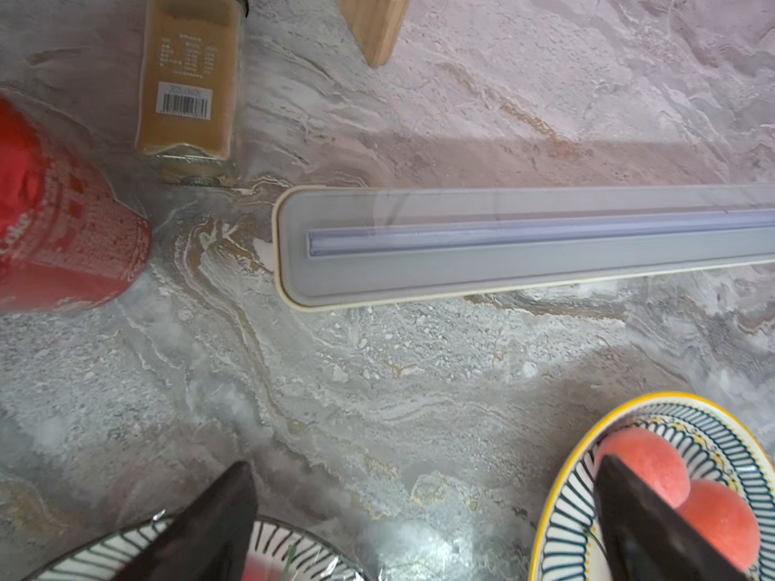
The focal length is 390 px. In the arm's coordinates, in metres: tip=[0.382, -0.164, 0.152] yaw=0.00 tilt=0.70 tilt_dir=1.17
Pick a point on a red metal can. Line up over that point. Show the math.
Red metal can: at (4, 226)
Where the gripper would land: (351, 388)
Gap right in the picture: about -0.109 m
Gap up in the picture: about 0.059 m
Picture right, in the arm's axes = (cos(yaw), sin(yaw)) = (cos(0.00), sin(0.00)) = (1.000, 0.000)
Picture up, in the arm's axes = (-sin(yaw), cos(yaw)) = (0.000, 1.000)
Move = gap right * picture right + gap up * picture up = -0.109 * (1.000, 0.000) + 0.059 * (0.000, 1.000) = (-0.109, 0.059) m
Target = tip + move = (0.382, -0.164) + (-0.109, 0.059) = (0.273, -0.105) m
Distance to move = sqrt((-0.109)^2 + 0.059^2) = 0.124 m
Lined up before the move (within 0.02 m)? 0.124 >= 0.02, so no
